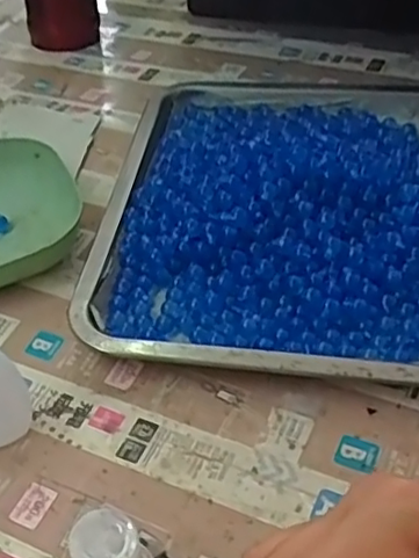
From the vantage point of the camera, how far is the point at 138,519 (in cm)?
32.4

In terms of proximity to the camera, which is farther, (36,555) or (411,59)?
(411,59)

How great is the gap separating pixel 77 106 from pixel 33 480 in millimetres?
387

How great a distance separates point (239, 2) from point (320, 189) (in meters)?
0.37

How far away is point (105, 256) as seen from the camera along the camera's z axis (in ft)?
1.44

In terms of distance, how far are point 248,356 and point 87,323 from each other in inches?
3.73

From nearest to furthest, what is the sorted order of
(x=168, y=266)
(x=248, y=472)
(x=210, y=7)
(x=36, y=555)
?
1. (x=36, y=555)
2. (x=248, y=472)
3. (x=168, y=266)
4. (x=210, y=7)

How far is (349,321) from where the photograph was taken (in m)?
0.41

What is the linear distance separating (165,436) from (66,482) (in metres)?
0.06

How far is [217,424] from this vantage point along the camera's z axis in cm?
36.9

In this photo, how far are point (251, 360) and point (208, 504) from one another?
0.08 m

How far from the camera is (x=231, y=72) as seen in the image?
2.231 ft

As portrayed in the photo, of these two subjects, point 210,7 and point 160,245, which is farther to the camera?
point 210,7

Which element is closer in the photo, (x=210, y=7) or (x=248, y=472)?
(x=248, y=472)

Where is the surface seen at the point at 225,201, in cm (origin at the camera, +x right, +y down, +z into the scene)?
(1.0, -4.9, 45.4)

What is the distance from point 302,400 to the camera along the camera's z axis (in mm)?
379

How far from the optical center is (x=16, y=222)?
1.622 feet

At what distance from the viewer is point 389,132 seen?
1.793 ft

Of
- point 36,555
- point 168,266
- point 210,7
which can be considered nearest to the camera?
point 36,555

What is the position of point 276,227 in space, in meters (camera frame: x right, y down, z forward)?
(0.041, -0.031, 0.444)

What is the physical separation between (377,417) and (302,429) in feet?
0.14

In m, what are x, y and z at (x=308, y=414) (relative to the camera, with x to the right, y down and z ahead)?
(0.053, 0.074, 0.372)

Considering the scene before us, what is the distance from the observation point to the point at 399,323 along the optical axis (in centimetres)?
40.8
